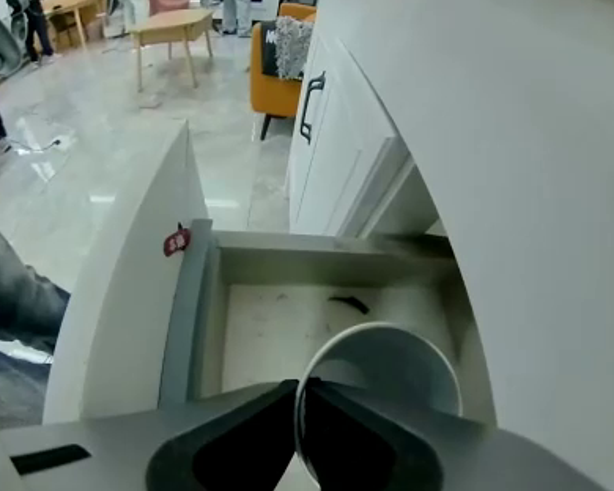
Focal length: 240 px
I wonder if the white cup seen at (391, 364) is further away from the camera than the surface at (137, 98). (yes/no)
No
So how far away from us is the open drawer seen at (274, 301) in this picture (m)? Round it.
Around 0.19 meters
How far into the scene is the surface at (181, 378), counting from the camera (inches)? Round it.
Around 4 inches
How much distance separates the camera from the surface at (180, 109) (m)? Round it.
Around 1.25 meters
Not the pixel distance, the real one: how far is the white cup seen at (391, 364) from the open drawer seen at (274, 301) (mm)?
Around 108 millimeters
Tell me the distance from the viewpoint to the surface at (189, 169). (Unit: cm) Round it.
Around 13 centimeters
